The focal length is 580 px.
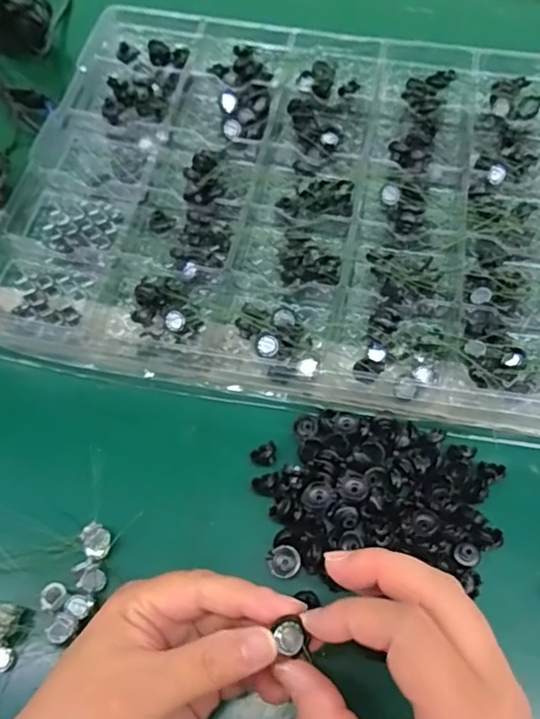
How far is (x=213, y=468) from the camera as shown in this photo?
333 mm

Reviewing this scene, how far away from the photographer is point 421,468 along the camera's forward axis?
1.031ft

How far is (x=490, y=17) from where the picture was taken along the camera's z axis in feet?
1.910

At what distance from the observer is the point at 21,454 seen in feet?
1.149

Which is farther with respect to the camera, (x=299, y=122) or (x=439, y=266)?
(x=299, y=122)

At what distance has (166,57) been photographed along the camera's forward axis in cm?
49.5

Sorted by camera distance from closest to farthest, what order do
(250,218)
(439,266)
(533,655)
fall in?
(533,655)
(439,266)
(250,218)

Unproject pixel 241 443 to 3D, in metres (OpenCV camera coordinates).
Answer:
(-0.016, 0.051, 0.340)

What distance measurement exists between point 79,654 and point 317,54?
0.448 meters

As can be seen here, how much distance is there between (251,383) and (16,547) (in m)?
0.160

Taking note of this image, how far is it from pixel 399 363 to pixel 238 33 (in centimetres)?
31.0

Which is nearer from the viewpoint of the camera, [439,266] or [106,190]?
[439,266]

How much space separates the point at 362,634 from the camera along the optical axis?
0.598 feet

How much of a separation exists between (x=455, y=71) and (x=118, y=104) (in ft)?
0.833

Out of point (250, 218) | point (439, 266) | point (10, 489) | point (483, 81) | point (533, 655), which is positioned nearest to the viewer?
point (533, 655)

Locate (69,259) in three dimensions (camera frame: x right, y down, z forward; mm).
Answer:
(-127, -60, 402)

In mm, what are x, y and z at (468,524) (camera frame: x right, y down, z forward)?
(109, 91, 301)

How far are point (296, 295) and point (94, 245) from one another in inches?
5.40

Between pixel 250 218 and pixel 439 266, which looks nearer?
pixel 439 266

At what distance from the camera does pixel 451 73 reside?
472mm

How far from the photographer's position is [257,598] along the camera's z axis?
0.215m

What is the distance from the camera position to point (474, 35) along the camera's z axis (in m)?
0.578

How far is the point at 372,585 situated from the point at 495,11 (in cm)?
57.8
